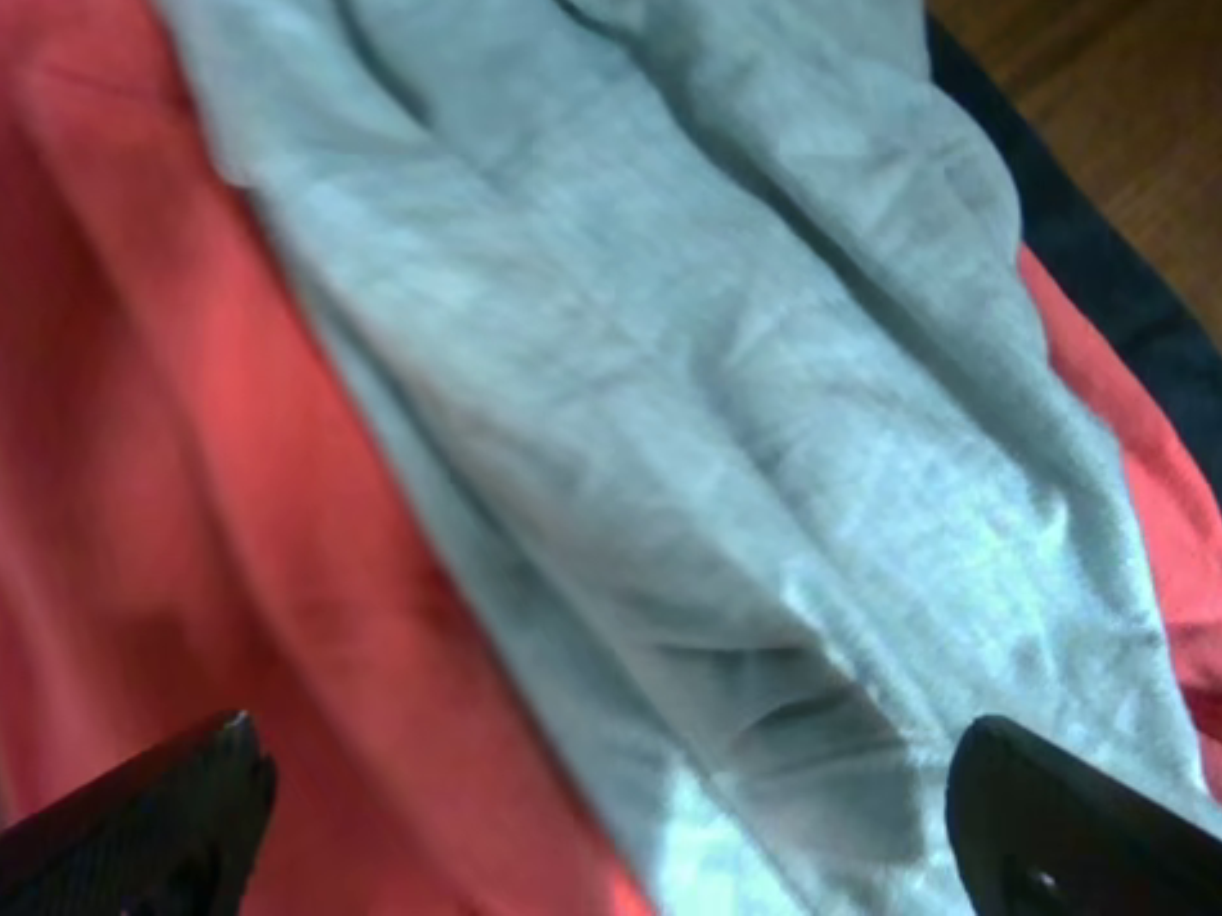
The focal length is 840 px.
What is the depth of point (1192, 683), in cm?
15.1
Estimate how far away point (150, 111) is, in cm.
15.7
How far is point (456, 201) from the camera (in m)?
0.152
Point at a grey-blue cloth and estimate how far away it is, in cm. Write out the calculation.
Position in the image: (634, 204)
Edges: (432, 540), (1029, 301)
Size in pixels = sqrt((1029 - 432)^2 + (540 - 301)^2) = 643 px
Real size: about 11.9 cm
Depth = focal length * real size / size in pixels = 840 * 11.9 / 643 = 15.5 cm
